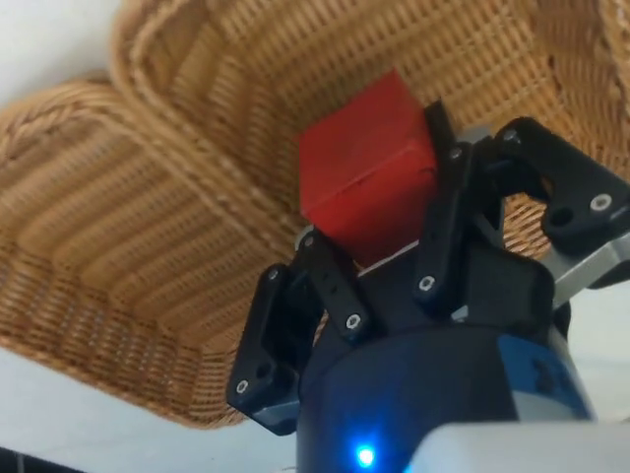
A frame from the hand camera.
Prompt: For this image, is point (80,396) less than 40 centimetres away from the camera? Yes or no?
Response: no

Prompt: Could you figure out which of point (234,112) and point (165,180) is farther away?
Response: point (165,180)

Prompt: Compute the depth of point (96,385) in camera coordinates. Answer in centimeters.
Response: approximately 43.0 centimetres

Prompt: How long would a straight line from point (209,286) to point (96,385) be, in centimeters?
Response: approximately 10.5 centimetres

